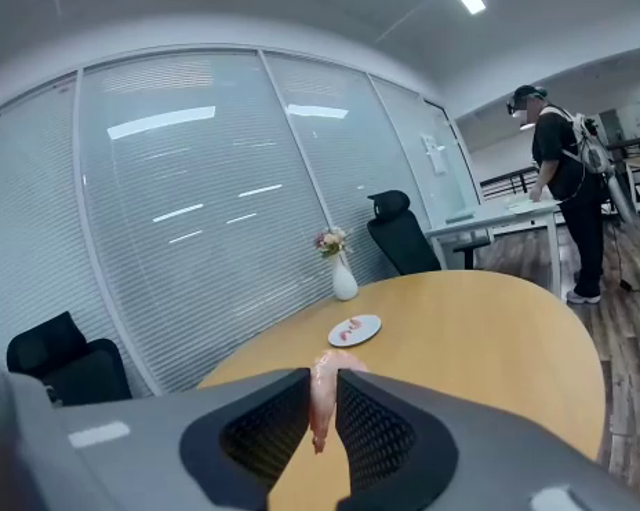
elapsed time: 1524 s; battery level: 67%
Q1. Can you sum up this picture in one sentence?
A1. A gripper holds a pinkish, shrimp-like item above a round wooden table in an office, while a person stands at a desk in the background.

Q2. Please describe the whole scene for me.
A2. A grey and black gripper reaches over a light wooden table that has a white plate with small pinkish pieces and a white vase of flowers on it. Behind the table are glass panels with blinds and some black office chairs. On the right, a person in dark clothes wearing a headset and a backpack stands at a white desk.

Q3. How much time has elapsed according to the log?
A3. The elapsed time is 1524 s.

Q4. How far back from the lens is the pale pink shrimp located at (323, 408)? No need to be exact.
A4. 97mm

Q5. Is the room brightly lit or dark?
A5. Fairly bright, with cool indoor lighting.

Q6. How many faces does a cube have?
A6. A cube has six faces.

